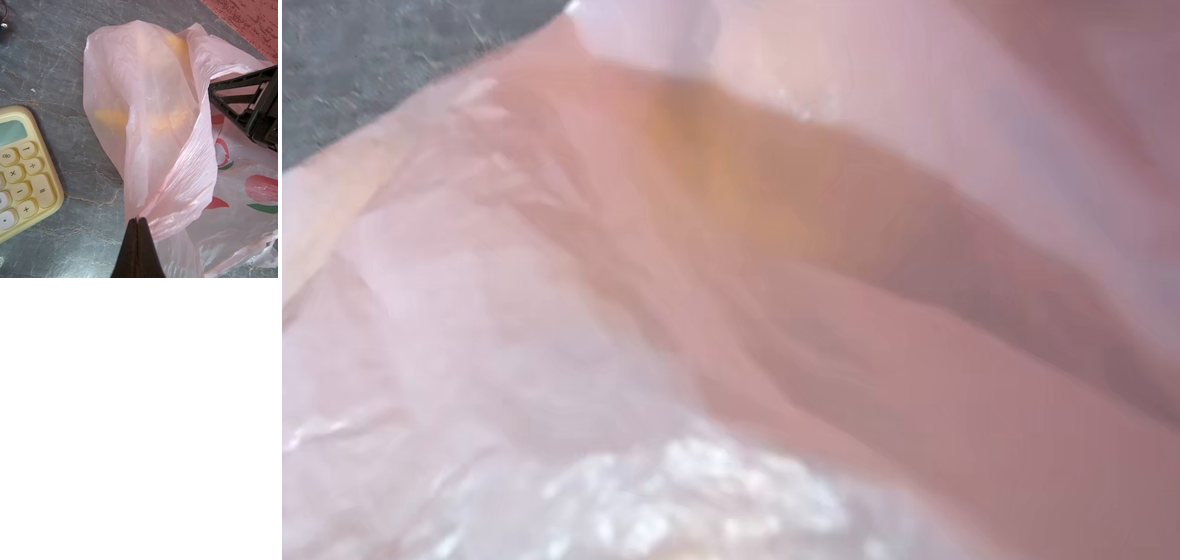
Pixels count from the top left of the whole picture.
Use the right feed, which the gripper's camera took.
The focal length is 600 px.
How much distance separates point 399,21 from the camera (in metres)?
0.27

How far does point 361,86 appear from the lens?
0.26 metres

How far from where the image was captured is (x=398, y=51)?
0.26 m

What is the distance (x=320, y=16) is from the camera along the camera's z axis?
28.6 centimetres

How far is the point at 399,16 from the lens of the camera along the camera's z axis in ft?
0.88
